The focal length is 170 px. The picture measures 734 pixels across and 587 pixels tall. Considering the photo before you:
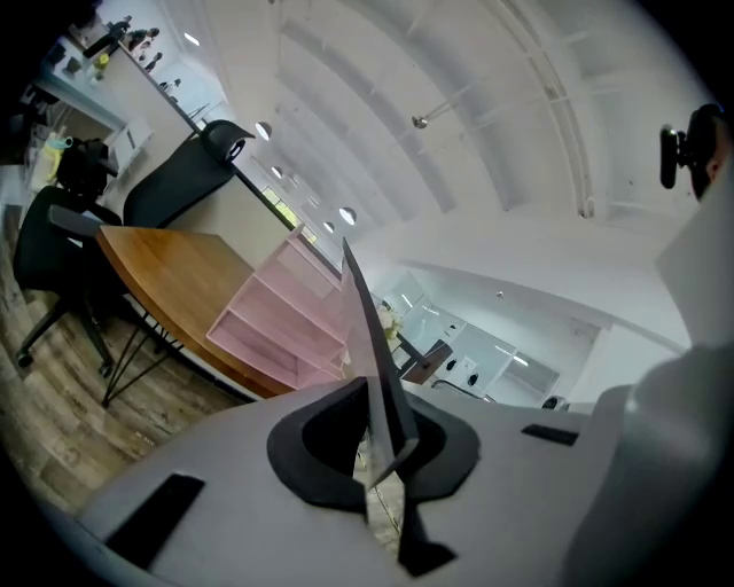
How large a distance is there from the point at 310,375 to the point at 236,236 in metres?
0.730

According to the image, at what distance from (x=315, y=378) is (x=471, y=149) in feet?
10.239

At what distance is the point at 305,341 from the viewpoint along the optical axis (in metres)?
0.338

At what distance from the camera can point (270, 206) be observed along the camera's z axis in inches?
27.85

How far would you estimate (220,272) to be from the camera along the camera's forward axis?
0.456 m

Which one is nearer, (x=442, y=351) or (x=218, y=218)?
(x=218, y=218)

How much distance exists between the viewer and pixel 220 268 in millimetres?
467

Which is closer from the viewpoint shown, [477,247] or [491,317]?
[477,247]

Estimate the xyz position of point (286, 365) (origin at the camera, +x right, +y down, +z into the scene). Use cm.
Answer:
(-20.4, 18.0, 38.9)

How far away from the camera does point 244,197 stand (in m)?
0.642

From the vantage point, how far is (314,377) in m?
0.354

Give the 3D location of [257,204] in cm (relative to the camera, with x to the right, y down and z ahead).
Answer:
(-51.5, -41.1, 67.5)

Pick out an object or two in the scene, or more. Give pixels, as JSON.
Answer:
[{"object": "notebook", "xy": [369, 334]}]

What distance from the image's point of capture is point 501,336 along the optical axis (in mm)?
2821

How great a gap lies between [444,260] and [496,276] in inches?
33.03

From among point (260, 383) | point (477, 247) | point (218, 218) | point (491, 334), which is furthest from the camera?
point (491, 334)

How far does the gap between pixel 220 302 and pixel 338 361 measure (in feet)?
1.134

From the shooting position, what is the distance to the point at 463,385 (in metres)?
2.758
